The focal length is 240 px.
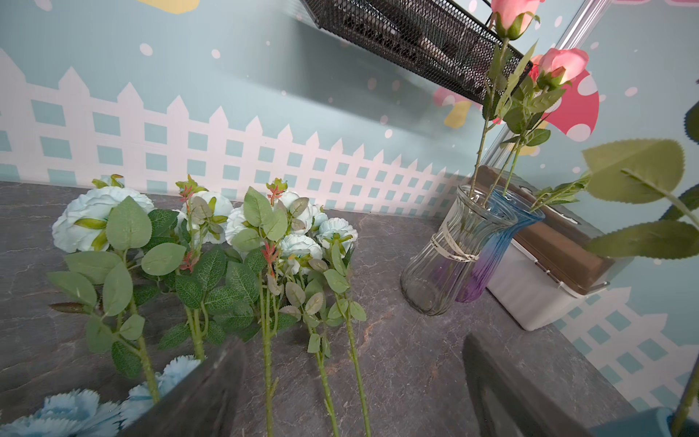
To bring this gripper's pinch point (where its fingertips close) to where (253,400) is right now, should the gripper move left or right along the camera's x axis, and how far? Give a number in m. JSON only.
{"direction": "left", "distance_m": 0.105}

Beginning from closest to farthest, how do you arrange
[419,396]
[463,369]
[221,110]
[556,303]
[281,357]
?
1. [281,357]
2. [419,396]
3. [463,369]
4. [221,110]
5. [556,303]

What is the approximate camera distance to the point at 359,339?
14.19 inches

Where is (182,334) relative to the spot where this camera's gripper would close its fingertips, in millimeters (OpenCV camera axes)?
(-175, 67, 155)

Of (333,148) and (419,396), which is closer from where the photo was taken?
(419,396)

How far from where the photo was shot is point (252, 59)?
0.409 meters

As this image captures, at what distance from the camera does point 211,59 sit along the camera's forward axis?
387 mm

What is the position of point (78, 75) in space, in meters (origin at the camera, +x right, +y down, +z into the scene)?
(-0.383, -0.177, 0.339)

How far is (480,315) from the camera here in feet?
1.685

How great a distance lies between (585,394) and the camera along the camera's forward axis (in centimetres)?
45.1

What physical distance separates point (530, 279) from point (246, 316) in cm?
54.9

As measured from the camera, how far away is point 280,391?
0.898 ft

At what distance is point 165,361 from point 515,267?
24.58 inches

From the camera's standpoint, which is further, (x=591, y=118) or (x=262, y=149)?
(x=591, y=118)

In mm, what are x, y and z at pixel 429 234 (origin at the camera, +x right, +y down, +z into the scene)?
(221, 61, 708)

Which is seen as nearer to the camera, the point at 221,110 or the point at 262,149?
the point at 221,110

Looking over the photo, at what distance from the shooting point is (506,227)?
35.1 centimetres

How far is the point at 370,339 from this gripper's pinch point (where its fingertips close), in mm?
304

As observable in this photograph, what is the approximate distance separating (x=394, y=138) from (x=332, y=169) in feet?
0.566

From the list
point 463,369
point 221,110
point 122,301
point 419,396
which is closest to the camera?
point 122,301

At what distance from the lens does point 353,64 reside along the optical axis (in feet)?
1.571

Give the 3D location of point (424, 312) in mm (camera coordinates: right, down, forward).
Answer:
(130, 171, 444)

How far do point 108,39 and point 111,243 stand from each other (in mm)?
279

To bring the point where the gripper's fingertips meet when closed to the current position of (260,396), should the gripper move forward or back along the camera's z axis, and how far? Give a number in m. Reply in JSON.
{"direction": "forward", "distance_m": 0.168}

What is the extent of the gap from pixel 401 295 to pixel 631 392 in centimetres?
53.2

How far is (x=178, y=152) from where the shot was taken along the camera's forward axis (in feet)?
1.444

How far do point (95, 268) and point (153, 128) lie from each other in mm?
267
